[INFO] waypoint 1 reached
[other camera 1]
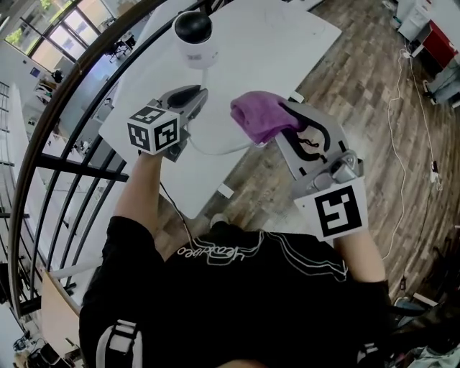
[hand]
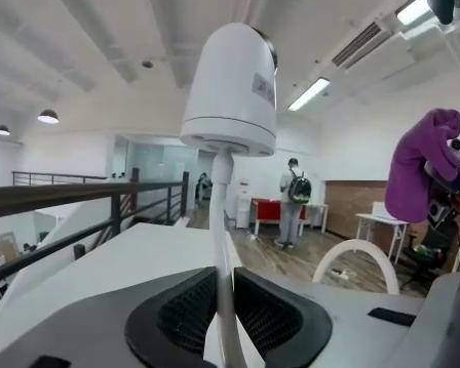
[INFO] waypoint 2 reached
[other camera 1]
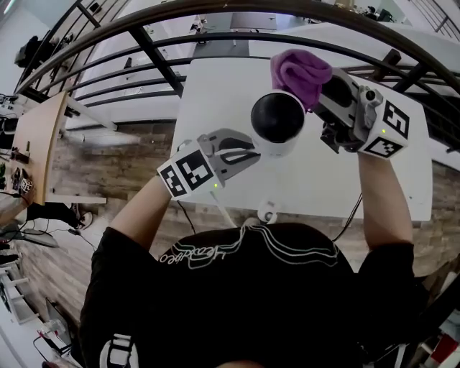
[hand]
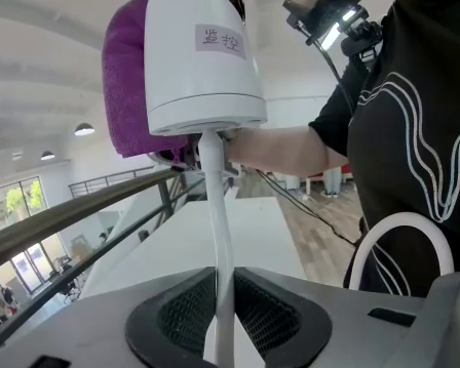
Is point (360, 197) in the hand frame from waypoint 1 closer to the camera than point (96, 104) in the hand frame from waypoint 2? Yep
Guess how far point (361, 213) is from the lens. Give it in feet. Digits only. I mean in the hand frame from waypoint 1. 9.5
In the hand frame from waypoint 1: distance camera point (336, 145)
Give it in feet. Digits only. 12.2
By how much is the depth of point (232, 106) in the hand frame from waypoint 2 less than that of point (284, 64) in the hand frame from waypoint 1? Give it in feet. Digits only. 8.4
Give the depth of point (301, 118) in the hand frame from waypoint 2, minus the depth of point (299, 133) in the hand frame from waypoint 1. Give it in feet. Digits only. -2.5
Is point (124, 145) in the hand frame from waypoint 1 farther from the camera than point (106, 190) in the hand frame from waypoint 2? Yep
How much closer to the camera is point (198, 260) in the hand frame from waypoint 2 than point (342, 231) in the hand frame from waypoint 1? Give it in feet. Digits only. 9.4
